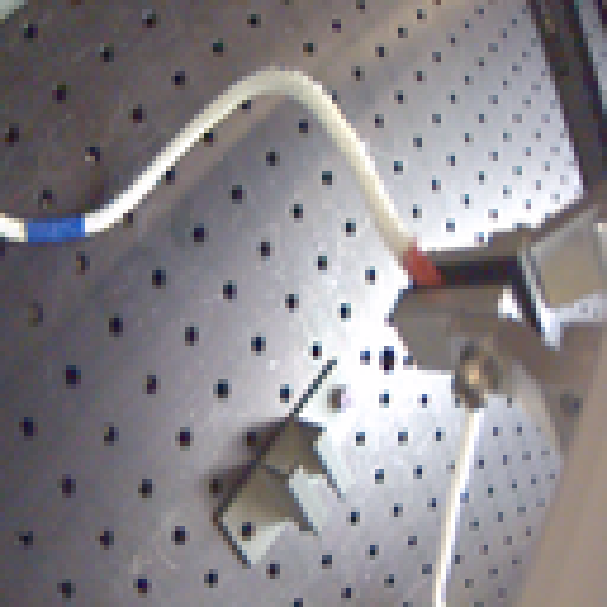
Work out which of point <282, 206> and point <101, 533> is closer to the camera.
Point <101, 533> is closer to the camera.

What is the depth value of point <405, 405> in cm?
It's 30.6 cm away.

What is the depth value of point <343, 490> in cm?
About 24.0 cm.

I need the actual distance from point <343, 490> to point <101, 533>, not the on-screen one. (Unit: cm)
Approximately 11.7 cm.

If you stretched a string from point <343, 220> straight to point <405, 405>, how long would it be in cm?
The distance is about 9.7 cm.

